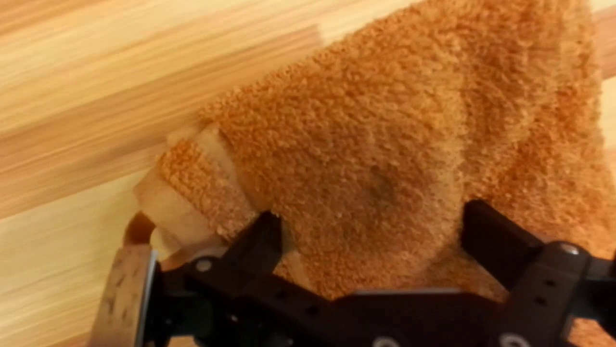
[request] Calculate the distance from the wooden counter located at (72, 72) to the orange cloth located at (375, 121).
1: 113 mm 2: 73 mm
[reply] 1
[request] Estimate the distance between the camera and the wooden counter located at (72, 72).
1: 131 mm 2: 64 mm
[reply] 1
[request] How far away from the viewer does the spot at (162, 209) sit?
1: 278 mm 2: 132 mm 3: 63 mm
[reply] 2
[request] Is the spot at (39, 25) less than 300 mm away from where the picture was taken?
1: No 2: Yes
[reply] 2
